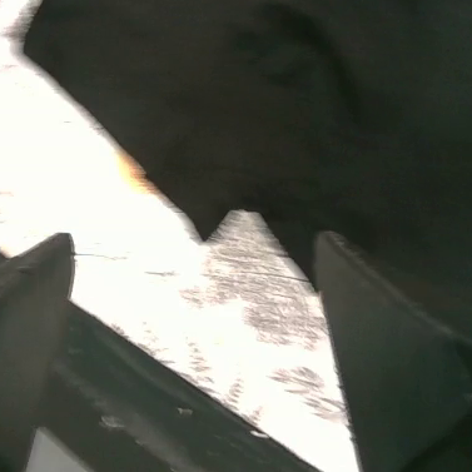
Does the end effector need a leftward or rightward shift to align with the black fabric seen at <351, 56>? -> Right.
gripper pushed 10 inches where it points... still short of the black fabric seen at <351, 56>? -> No.
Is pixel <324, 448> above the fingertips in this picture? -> No.
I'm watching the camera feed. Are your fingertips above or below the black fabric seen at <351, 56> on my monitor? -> Below.
